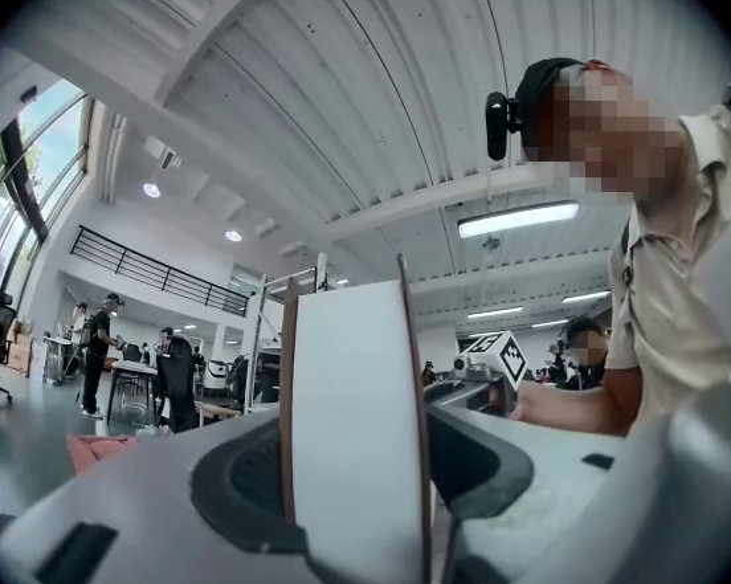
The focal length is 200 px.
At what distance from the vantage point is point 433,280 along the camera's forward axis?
134.90 inches

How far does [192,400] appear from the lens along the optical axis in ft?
3.72

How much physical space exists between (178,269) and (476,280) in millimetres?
7873

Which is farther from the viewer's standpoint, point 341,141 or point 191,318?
point 191,318

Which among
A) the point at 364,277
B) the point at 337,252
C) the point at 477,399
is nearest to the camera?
the point at 477,399

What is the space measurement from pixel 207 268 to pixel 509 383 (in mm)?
7817

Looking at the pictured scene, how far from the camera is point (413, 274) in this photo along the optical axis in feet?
11.04

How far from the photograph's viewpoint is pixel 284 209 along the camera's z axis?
1.68 m

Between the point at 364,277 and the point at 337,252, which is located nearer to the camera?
the point at 337,252

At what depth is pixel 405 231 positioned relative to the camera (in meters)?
2.35

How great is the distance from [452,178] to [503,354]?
1877 mm

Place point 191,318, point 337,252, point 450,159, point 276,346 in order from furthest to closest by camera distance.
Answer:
1. point 191,318
2. point 337,252
3. point 450,159
4. point 276,346

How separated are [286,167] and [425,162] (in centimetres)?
119.5

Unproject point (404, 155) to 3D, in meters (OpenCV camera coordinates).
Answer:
(0.321, -1.122, 1.463)

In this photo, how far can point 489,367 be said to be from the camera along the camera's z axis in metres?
0.26

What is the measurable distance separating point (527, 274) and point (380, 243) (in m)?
2.47

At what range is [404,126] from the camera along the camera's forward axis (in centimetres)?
123.5

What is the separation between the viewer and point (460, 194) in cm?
157.1

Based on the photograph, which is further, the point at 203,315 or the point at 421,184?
the point at 203,315

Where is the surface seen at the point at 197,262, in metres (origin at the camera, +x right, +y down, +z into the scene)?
(-5.486, -1.032, 5.398)

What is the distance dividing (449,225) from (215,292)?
22.943 ft

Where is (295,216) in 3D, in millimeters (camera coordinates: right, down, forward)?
(-661, -730, 1803)

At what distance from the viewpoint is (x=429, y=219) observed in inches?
84.02
